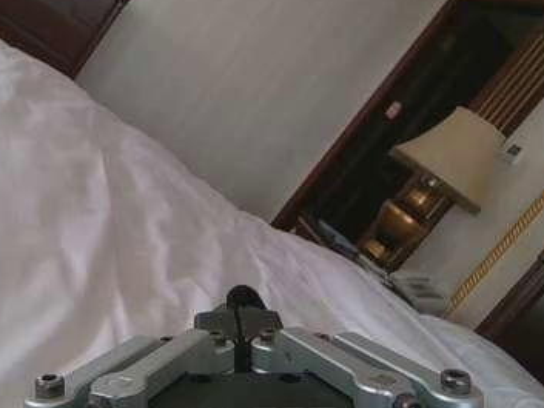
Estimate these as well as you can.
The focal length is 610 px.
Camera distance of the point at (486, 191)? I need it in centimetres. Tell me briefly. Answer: Estimated at 268 cm.
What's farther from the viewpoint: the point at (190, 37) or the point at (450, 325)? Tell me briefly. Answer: The point at (190, 37) is more distant.
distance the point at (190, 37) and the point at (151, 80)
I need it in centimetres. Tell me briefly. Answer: Estimated: 32 cm.
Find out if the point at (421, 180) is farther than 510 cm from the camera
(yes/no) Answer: No.
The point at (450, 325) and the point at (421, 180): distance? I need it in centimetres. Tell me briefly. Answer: Close to 87 cm.
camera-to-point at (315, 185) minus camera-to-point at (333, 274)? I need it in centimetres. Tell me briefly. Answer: My estimate is 232 cm.
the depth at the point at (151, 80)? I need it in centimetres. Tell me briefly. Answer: Roughly 332 cm.
